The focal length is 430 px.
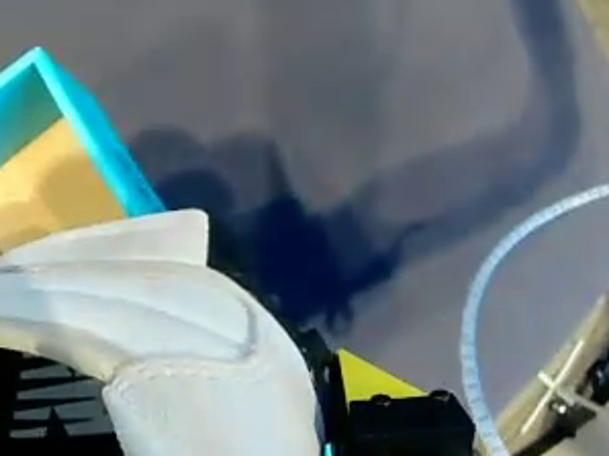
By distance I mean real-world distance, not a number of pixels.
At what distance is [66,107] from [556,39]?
593 millimetres

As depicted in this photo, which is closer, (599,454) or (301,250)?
(301,250)

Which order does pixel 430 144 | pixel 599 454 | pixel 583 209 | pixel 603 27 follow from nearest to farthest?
1. pixel 430 144
2. pixel 583 209
3. pixel 599 454
4. pixel 603 27

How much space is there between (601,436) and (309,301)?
71.18 inches

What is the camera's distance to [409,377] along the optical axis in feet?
1.52

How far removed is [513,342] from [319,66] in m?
0.41

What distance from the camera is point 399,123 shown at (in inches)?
17.06

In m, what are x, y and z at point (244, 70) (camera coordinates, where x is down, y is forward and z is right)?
(-0.148, 0.388, -0.058)

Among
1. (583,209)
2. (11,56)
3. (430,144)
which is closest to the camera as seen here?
(11,56)

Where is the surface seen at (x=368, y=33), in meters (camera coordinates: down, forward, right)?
(-0.202, 0.417, 0.068)

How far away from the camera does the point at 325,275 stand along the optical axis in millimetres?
426

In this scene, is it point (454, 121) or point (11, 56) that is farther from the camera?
point (454, 121)

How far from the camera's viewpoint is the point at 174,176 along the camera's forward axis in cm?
38.1

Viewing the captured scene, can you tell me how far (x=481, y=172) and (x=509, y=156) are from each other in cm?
5.1

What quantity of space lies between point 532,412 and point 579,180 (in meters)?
1.48

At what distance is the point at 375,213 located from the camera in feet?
1.43

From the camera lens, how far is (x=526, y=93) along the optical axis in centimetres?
47.6

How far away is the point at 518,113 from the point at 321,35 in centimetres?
26.3

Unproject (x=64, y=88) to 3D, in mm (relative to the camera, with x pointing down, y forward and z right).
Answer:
(-83, 230, -150)

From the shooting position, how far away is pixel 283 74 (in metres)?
0.40

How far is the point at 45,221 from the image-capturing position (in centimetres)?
34.7

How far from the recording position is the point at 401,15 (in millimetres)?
424
